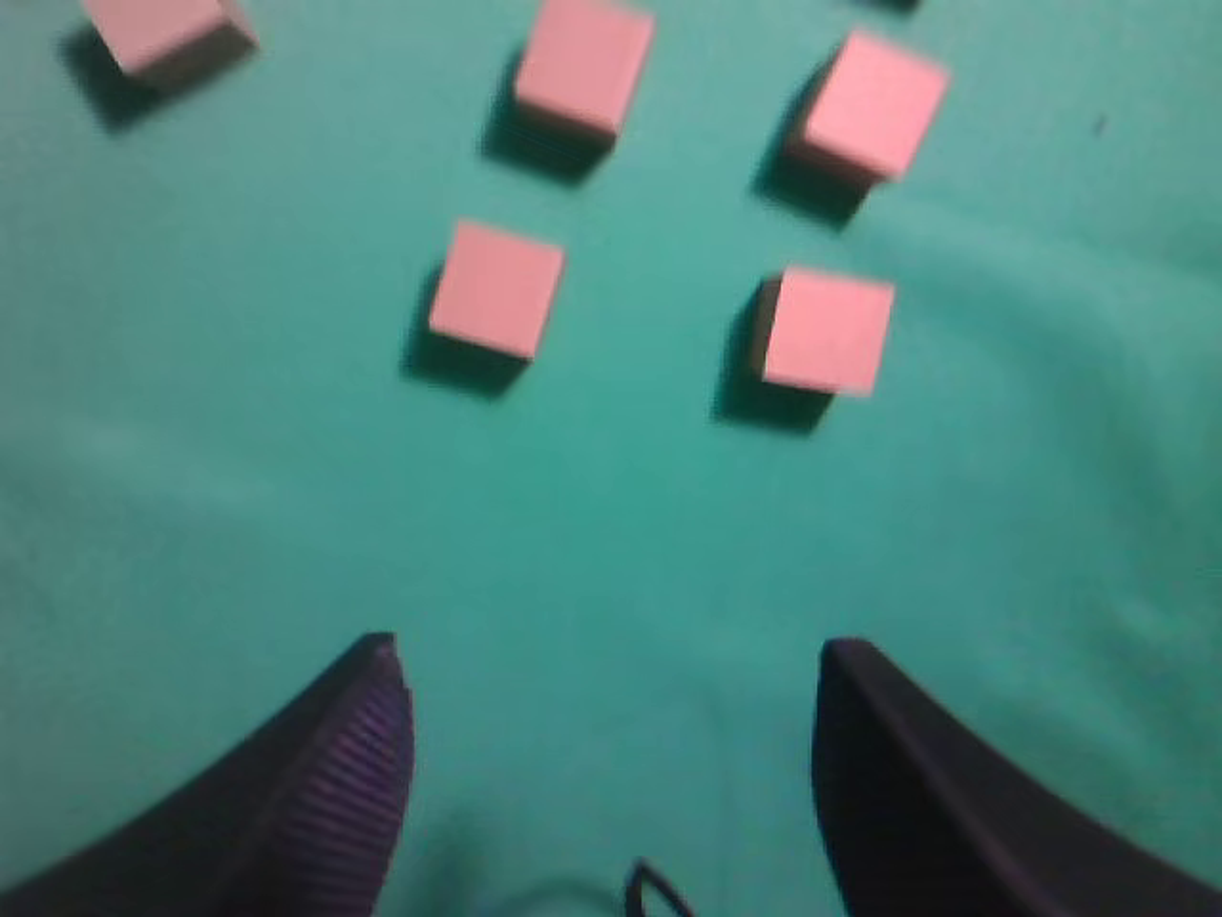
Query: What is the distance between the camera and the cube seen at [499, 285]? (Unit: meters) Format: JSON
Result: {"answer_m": 0.269}
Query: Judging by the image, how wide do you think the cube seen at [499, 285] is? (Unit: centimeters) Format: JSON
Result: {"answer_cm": 3.1}
